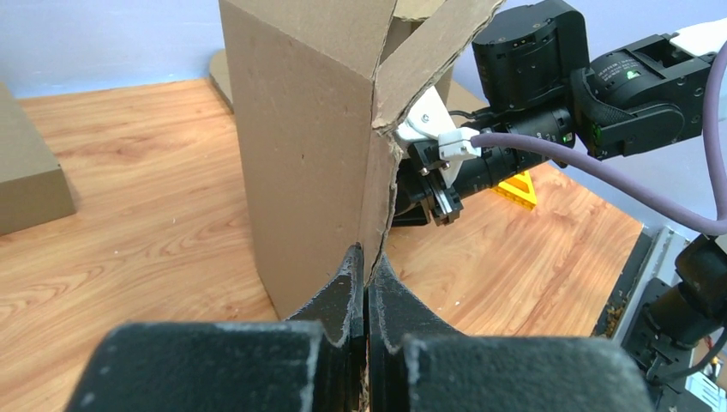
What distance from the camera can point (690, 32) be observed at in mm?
265

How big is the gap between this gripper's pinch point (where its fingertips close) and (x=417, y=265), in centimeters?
32.0

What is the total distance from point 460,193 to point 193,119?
1.436ft

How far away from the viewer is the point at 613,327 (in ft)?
1.56

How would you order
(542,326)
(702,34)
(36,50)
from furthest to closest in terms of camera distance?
(36,50) > (542,326) > (702,34)

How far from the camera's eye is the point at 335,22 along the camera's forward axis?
125mm

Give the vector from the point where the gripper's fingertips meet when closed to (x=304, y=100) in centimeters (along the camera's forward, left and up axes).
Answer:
(0.4, 2.6, 6.3)

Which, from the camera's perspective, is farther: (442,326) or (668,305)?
(668,305)

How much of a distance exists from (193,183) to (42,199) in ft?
0.47

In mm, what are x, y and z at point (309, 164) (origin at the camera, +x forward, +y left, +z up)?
(171, 28, 21)

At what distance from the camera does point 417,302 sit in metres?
0.09

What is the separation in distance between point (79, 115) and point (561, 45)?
1.871 feet

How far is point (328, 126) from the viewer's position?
142 mm

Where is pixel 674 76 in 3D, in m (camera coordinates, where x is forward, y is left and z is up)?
(0.243, -0.202, 0.088)

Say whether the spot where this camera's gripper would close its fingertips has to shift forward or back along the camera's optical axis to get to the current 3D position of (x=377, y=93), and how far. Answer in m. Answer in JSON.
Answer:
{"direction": "back", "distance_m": 0.040}

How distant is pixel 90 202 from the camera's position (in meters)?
0.39

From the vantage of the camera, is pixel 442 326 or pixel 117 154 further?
pixel 117 154

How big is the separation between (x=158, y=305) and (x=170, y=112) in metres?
0.33

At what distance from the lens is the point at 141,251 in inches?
14.49

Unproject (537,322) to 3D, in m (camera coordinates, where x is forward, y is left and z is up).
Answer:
(0.445, -0.203, -0.136)

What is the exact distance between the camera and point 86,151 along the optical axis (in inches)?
17.54

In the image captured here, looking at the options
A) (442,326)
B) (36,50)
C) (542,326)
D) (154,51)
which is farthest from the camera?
(154,51)

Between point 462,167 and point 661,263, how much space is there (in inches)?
21.33

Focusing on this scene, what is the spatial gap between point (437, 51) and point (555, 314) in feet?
1.48

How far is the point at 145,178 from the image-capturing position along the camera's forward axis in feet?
1.44

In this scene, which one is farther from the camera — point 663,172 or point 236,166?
point 663,172

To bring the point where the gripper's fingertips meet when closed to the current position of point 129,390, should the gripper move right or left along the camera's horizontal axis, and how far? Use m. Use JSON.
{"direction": "left", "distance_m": 0.018}
